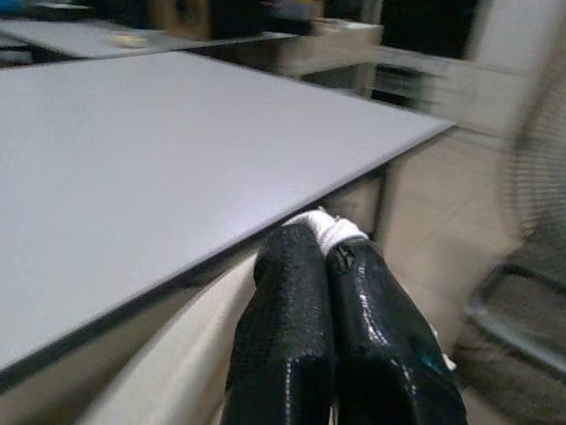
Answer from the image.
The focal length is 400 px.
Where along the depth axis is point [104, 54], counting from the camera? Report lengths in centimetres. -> I'd estimate 92.2 cm.
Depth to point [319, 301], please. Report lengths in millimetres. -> The depth is 66 mm.
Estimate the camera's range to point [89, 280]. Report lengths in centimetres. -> It's about 29.9 cm away.
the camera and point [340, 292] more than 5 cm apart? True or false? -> True
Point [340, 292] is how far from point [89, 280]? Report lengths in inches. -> The distance is about 11.0 in.
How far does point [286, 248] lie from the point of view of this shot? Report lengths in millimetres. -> 80 mm or so.
